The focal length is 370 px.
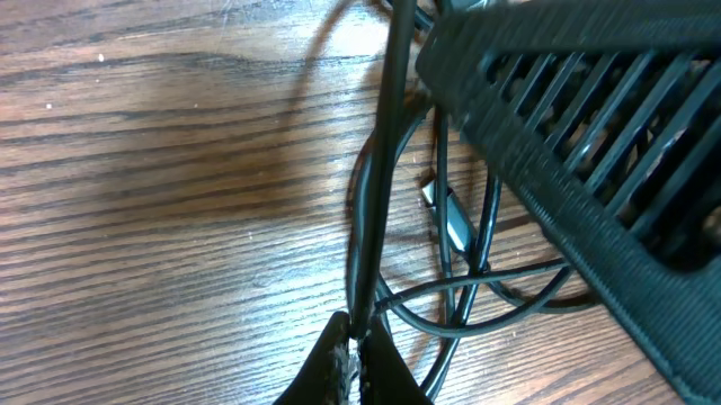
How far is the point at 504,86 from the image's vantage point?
7.1 centimetres

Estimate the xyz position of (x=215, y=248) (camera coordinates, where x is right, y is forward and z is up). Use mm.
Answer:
(-48, 119, -15)

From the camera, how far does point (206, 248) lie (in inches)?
4.68

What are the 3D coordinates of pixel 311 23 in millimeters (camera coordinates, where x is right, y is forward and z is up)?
(-15, 108, 54)

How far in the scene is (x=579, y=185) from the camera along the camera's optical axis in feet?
0.198

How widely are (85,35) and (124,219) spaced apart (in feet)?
0.171

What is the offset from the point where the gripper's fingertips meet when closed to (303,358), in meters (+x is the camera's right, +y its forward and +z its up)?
(-0.021, 0.042, -0.024)

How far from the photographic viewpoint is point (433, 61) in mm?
81

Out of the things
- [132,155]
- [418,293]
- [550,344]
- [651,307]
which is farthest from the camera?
[550,344]

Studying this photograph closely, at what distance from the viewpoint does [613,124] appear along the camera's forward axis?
6.1 cm

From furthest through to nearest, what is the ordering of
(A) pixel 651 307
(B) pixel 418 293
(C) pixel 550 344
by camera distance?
1. (C) pixel 550 344
2. (B) pixel 418 293
3. (A) pixel 651 307

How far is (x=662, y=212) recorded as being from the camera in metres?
0.056

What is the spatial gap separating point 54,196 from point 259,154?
60 mm

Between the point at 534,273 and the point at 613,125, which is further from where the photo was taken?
the point at 534,273

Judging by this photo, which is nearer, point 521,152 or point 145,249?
point 521,152

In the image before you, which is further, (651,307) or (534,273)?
(534,273)

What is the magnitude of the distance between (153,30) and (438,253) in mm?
116

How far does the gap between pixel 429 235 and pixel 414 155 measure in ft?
0.100

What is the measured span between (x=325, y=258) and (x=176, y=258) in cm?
4.8

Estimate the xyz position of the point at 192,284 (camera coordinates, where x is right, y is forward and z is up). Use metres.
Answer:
(-0.056, 0.121, -0.027)

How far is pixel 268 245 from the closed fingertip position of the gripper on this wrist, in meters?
0.046

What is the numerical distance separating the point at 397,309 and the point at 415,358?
0.091ft

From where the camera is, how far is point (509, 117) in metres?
0.069

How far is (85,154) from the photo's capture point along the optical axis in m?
0.105

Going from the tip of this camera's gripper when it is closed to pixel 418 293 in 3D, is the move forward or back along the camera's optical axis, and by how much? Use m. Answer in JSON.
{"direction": "forward", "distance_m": 0.041}

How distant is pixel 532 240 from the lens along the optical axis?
0.478 feet

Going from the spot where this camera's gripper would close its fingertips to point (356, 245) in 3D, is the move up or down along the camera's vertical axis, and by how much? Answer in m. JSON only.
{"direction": "up", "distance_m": 0.019}
